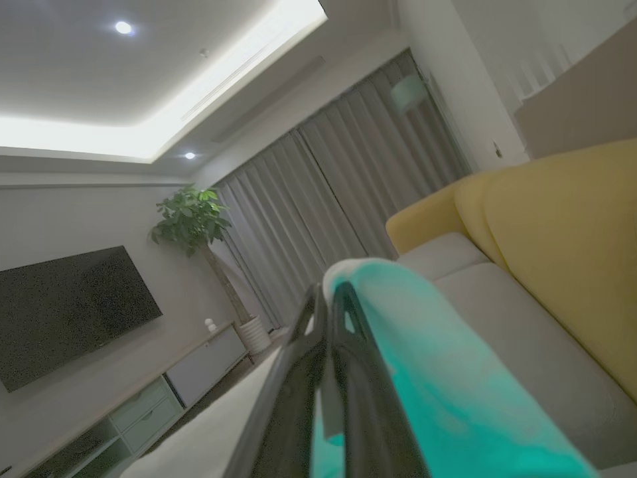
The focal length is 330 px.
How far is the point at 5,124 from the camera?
2.523 m

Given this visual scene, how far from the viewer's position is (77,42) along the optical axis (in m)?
2.265

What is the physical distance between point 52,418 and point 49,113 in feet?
7.561

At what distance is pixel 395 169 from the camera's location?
3.578m

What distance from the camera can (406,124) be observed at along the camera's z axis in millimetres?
3489

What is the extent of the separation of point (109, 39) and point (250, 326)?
2.692m

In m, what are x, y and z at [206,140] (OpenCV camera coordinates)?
(-1.282, -1.119, 3.863)

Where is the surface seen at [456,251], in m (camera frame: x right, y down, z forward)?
(0.789, 0.071, 1.846)

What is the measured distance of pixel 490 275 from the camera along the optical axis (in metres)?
1.234

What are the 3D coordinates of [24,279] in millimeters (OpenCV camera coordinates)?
(-2000, 275, 2197)

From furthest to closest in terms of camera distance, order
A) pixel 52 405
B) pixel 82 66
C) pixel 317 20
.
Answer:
pixel 317 20 > pixel 82 66 > pixel 52 405

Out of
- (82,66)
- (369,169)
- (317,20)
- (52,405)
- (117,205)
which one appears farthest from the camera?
(369,169)

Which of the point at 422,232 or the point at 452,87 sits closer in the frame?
the point at 452,87

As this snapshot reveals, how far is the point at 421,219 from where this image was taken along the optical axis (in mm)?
2715

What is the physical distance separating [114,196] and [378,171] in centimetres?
268.4

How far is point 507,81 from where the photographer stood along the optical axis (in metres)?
1.497

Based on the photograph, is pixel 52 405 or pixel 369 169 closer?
pixel 52 405

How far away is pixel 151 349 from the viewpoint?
273.9 centimetres

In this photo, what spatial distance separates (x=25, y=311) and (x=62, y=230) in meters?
0.764

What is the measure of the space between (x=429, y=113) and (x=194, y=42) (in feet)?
7.385

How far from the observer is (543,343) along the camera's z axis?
0.691 meters

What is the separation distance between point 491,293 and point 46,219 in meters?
3.118

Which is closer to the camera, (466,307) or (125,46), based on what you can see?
(466,307)
